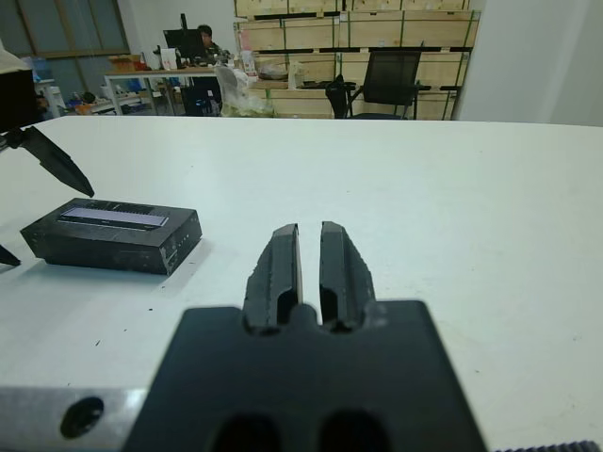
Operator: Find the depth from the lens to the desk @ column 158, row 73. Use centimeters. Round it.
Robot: 290
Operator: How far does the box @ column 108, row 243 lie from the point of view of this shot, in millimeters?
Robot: 196
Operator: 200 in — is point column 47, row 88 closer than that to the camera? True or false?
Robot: true
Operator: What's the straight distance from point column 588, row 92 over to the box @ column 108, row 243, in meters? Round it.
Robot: 2.61
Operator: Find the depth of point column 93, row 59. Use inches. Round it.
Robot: 151
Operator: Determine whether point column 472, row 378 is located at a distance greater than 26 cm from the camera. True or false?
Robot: false
